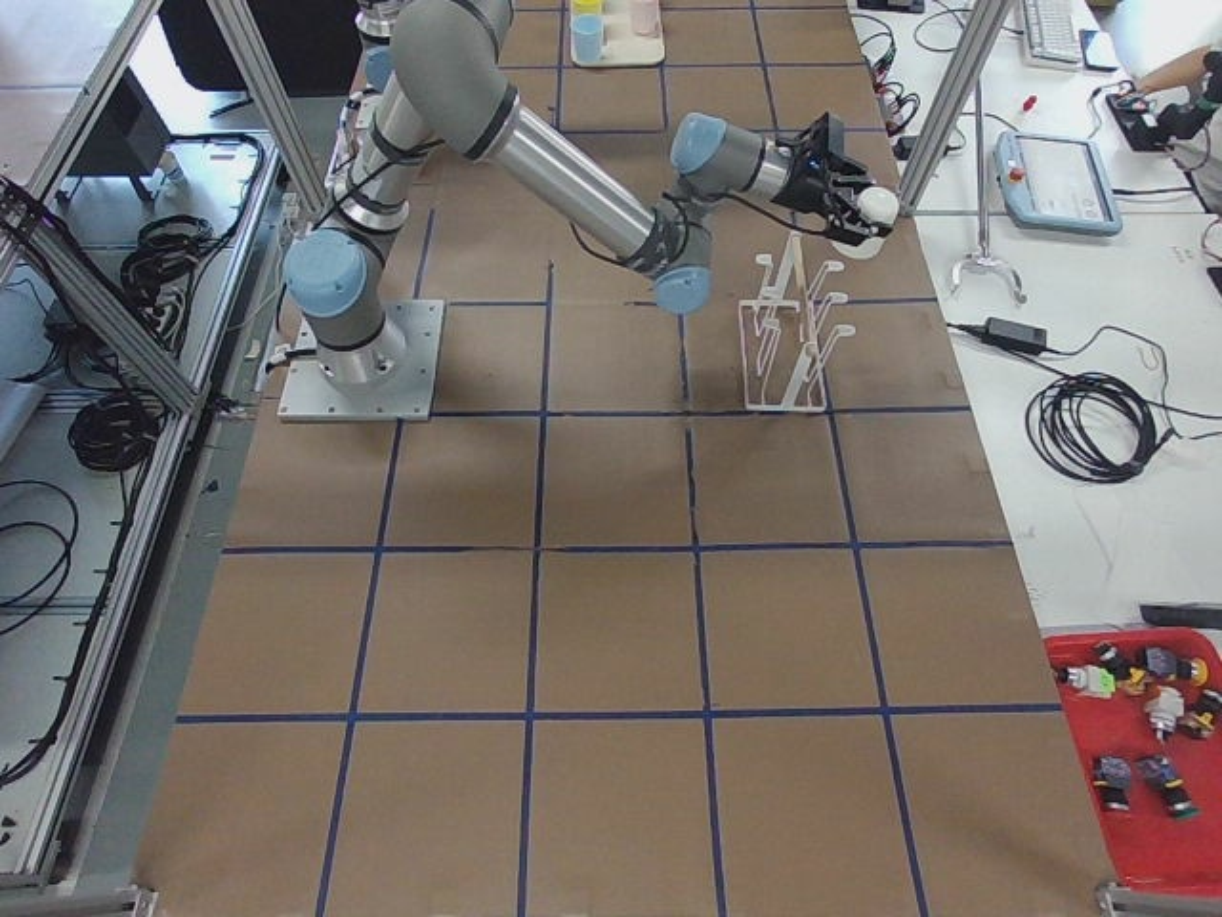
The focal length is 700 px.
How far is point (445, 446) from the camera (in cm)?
115.2
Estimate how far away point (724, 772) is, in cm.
90.9
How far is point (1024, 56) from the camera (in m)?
1.78
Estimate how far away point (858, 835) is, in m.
0.87
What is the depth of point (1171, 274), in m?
1.41
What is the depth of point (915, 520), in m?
1.08
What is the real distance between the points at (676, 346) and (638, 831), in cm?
76.0
